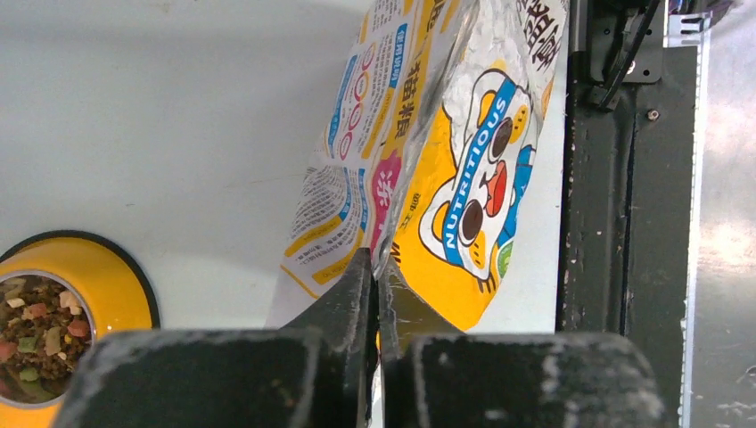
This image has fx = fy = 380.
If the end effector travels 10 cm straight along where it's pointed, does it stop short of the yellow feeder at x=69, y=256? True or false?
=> true
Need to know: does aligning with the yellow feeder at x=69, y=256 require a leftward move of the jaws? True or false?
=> true
